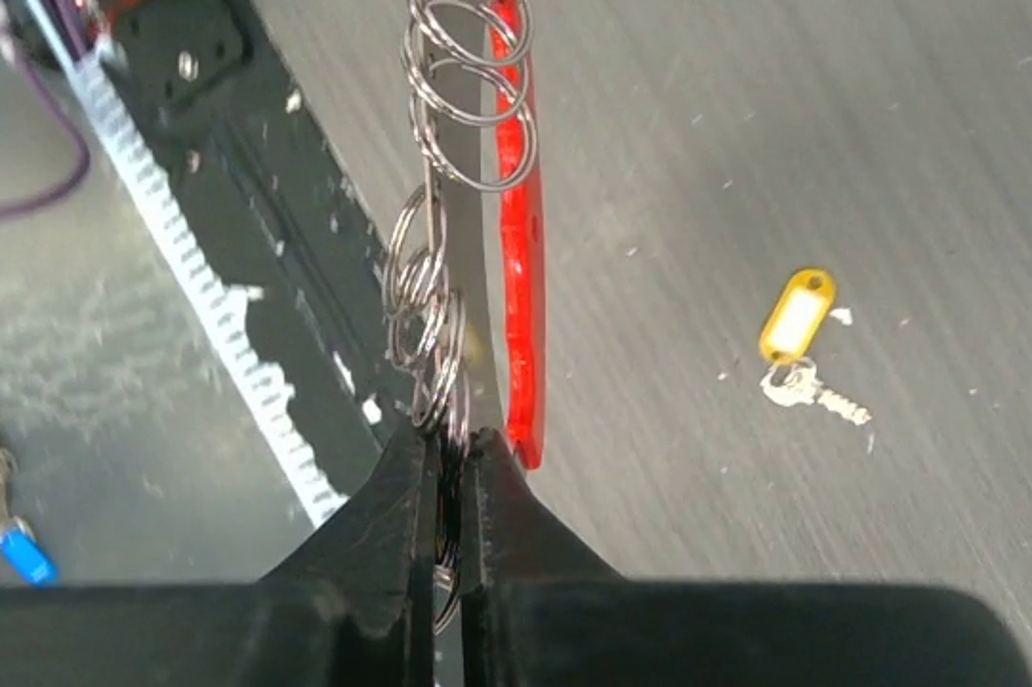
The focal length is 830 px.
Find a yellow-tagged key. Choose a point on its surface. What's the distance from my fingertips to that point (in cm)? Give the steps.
Where the fingertips would meet: at (453, 431), depth ≈ 14.9 cm
Yellow-tagged key: at (809, 292), depth ≈ 39.2 cm
Forward = object depth - fingertip depth = 39.2 - 14.9 = 24.3 cm
Right of the fingertips ≈ 16.5 cm
Down from the fingertips ≈ -3.6 cm
Straight-line distance = √(forward² + right² + down²) = √(24.3² + 16.5² + (-3.6)²) = 29.6 cm
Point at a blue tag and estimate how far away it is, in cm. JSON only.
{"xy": [27, 560], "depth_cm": 57.0}
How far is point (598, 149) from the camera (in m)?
0.41
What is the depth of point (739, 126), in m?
0.39
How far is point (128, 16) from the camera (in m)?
0.46
